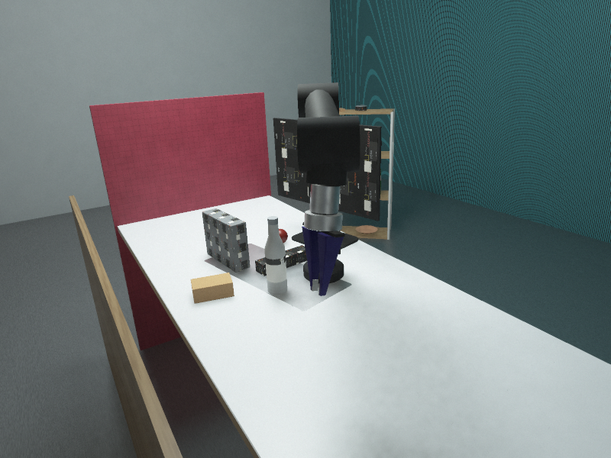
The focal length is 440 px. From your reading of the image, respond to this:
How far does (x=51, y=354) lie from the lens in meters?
2.153

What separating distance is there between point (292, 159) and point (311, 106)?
69.5cm

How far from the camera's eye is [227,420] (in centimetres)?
170.6

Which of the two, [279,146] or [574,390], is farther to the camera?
[279,146]

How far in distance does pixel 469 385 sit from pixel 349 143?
0.564 metres

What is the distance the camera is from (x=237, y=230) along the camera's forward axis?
141.1cm

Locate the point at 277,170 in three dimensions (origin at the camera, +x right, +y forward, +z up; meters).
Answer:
(-0.112, 1.760, 0.234)

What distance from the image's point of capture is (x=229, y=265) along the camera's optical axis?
1.470m

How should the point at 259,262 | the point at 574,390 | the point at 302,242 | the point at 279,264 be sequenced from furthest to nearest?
the point at 302,242
the point at 259,262
the point at 279,264
the point at 574,390

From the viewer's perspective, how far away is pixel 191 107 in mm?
1946

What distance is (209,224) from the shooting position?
1.515m

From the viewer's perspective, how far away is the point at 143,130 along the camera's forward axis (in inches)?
73.70

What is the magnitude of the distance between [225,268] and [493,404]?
0.916 m

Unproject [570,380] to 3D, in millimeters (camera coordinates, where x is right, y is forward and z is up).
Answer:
(550, 912, -315)

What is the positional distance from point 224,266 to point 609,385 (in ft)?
3.596

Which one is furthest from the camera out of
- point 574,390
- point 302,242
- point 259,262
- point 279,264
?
point 302,242

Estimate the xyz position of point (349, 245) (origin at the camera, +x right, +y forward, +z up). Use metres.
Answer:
(0.162, 1.623, -0.061)

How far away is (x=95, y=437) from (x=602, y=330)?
2.329 m

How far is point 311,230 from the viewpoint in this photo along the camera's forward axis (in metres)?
0.833

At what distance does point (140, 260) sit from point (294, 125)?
29.13 inches

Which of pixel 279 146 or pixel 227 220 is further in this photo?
pixel 279 146

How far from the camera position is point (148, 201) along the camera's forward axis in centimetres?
196.8

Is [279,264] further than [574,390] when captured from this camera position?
Yes
